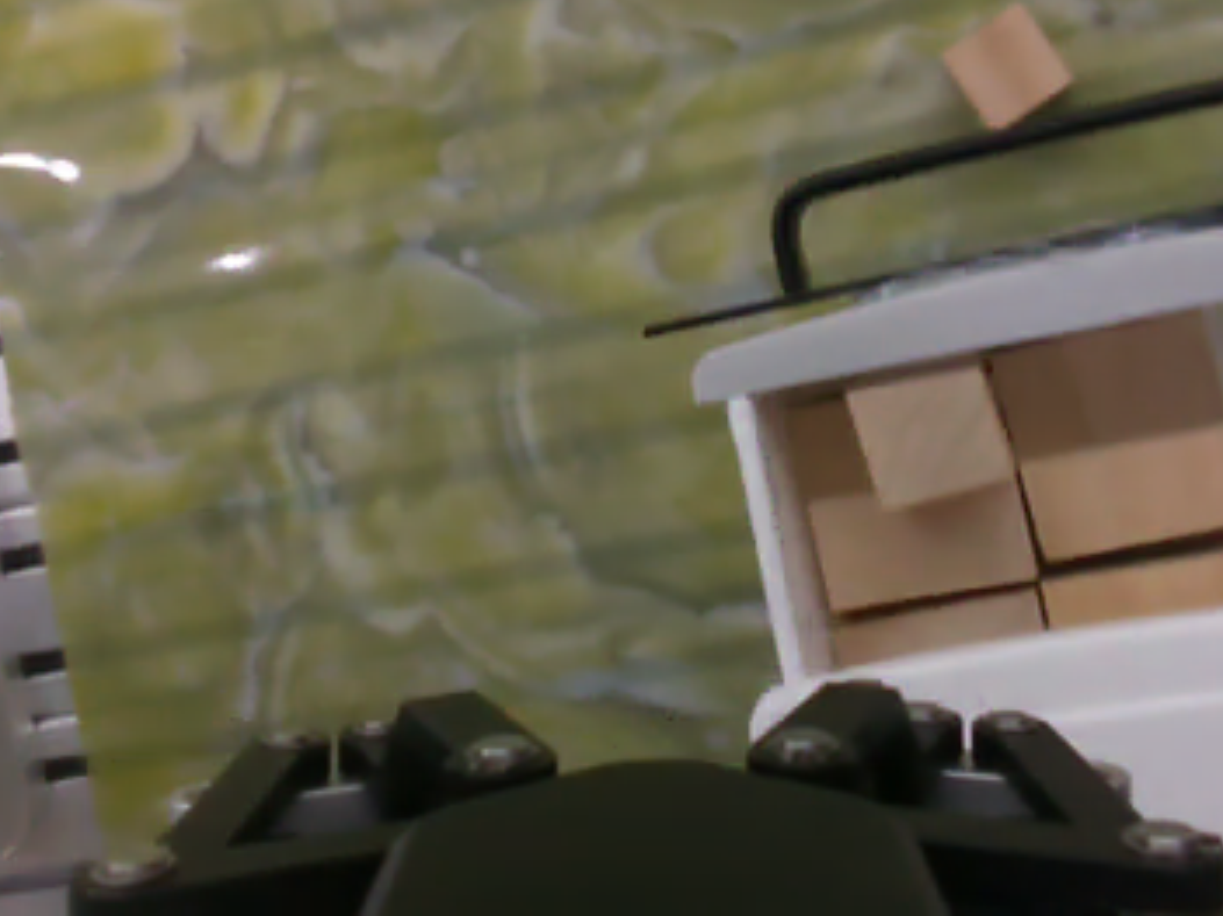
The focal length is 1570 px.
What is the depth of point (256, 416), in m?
0.571
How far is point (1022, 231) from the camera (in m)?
0.516
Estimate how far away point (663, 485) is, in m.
0.543
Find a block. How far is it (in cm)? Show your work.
Pixel: (925, 412)
Edges: (864, 453), (998, 414)
Size in pixels = √((998 - 864)² + (453 - 414)²) = 140 px
Real size ≈ 3.0 cm
Depth = focal length × real size / size in pixels = 1570 × 3.0 / 140 = 33.6 cm
